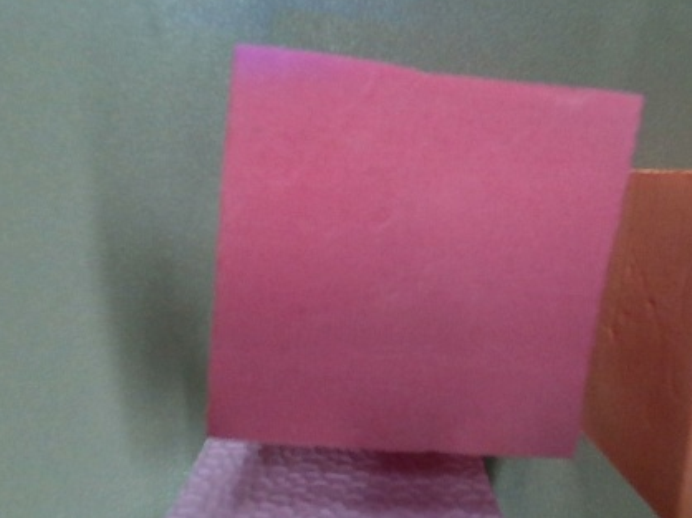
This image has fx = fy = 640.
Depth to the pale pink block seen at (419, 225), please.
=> 94mm or so.
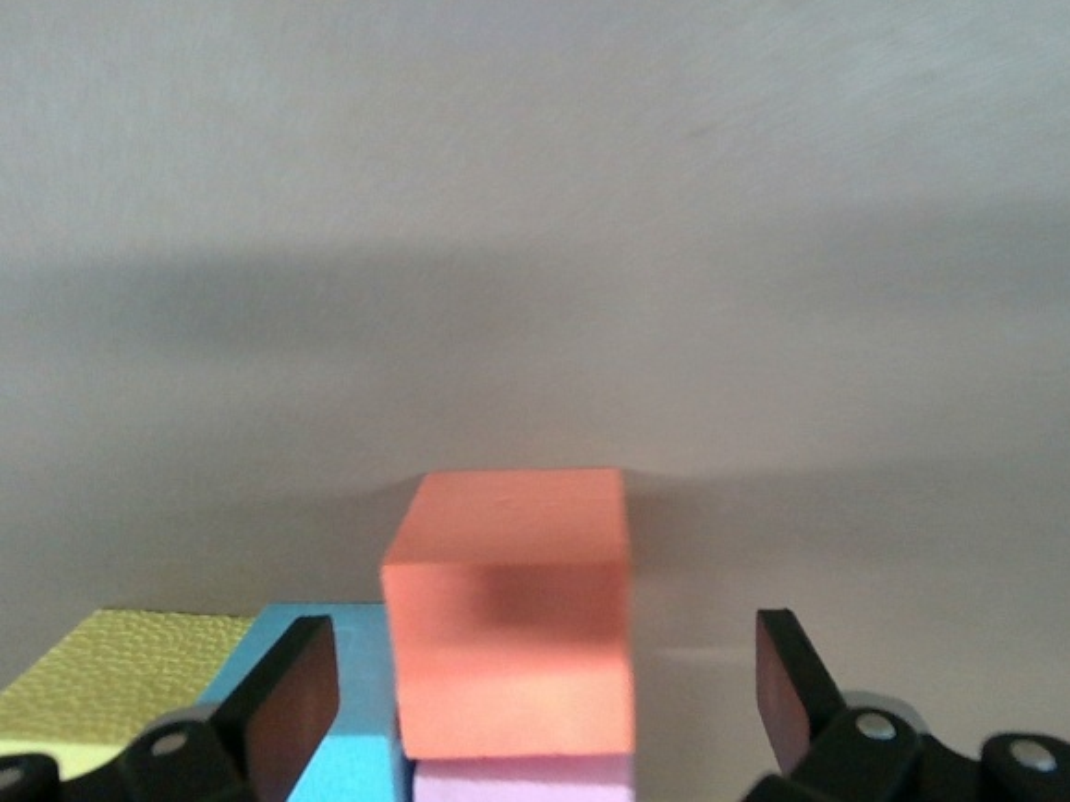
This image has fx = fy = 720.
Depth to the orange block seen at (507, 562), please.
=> 180mm or so.
